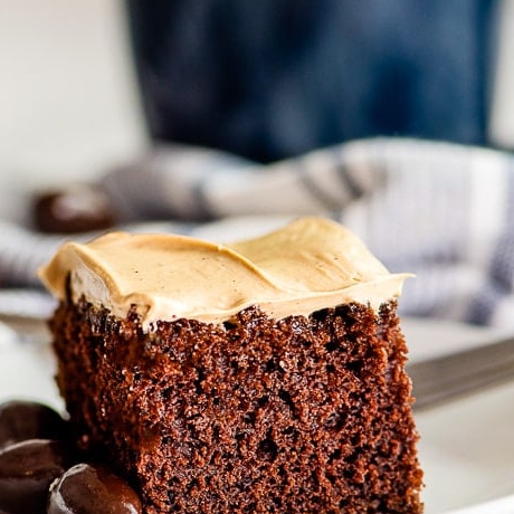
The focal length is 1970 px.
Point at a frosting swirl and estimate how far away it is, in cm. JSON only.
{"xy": [224, 274], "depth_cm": 32.9}
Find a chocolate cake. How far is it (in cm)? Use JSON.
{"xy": [239, 376], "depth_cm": 32.8}
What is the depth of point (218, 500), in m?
0.33
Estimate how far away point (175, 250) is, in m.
0.34
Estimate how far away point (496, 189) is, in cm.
44.1
